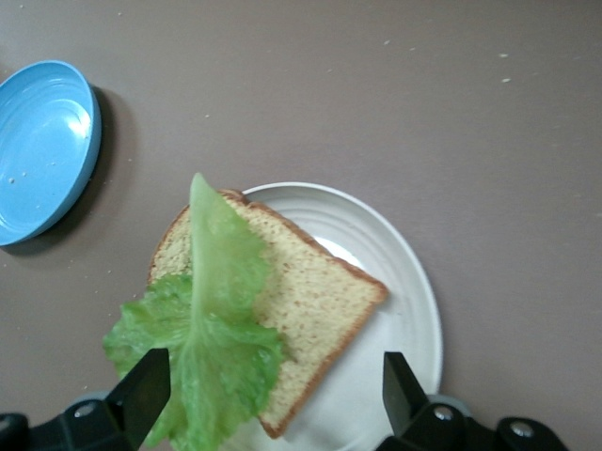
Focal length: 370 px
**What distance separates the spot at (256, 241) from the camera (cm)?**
The spot at (256, 241) lies at roughly 23.2 centimeters from the camera.

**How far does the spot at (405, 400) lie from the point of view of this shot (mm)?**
From where the picture was taken, the spot at (405, 400) is about 114 millimeters away.

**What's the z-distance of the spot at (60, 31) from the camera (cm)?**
In this image, the depth of the spot at (60, 31) is roughly 43.9 centimeters.

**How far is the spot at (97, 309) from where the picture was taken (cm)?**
From the viewpoint of this photo, the spot at (97, 309) is 31.6 centimeters away.

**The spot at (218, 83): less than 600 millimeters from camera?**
yep

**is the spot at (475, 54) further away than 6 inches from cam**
yep

